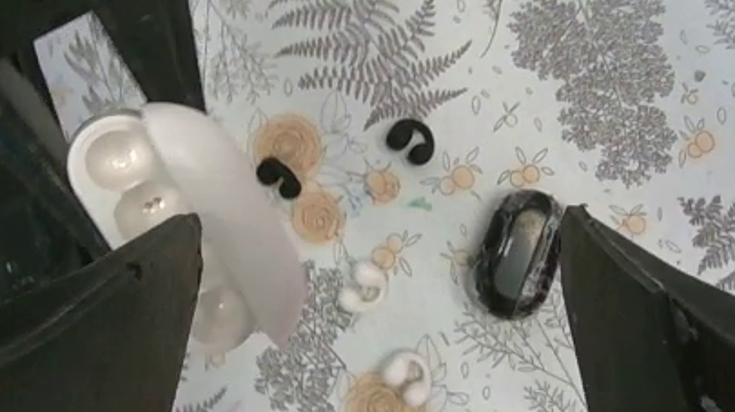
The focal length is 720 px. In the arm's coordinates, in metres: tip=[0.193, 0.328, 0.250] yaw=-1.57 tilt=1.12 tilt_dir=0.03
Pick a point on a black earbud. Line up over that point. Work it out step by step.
Black earbud: at (284, 184)
Going straight down, the gripper lands at: (412, 282)
Offset right in the image: about -0.068 m
Offset up in the image: about 0.051 m
Image right, in the arm's axes = (cos(yaw), sin(yaw)) = (cos(-1.57), sin(-1.57)) = (0.001, -1.000)
Image up, in the arm's axes = (-sin(yaw), cos(yaw)) = (1.000, 0.001)
Move = offset right * image right + offset up * image up = -0.068 * (0.001, -1.000) + 0.051 * (1.000, 0.001) = (0.051, 0.068) m
New position = tip + move = (0.193, 0.328) + (0.051, 0.068) = (0.244, 0.396) m
Distance to move = sqrt(0.051^2 + 0.068^2) = 0.085 m
Lined up before moving (within 0.02 m)? 0.085 >= 0.02, so no
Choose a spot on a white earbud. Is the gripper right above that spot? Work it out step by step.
White earbud: at (405, 371)
Going straight down, the gripper lands at: (412, 282)
Offset right in the image: about -0.003 m
Offset up in the image: about -0.045 m
Image right, in the arm's axes = (cos(yaw), sin(yaw)) = (cos(-1.57), sin(-1.57)) = (0.001, -1.000)
Image up, in the arm's axes = (-sin(yaw), cos(yaw)) = (1.000, 0.001)
Move = offset right * image right + offset up * image up = -0.003 * (0.001, -1.000) + (-0.045) * (1.000, 0.001) = (-0.045, 0.003) m
New position = tip + move = (0.193, 0.328) + (-0.045, 0.003) = (0.148, 0.331) m
Distance to move = sqrt((-0.045)^2 + 0.003^2) = 0.045 m
Lined up (within 0.02 m)? 0.045 >= 0.02, so no
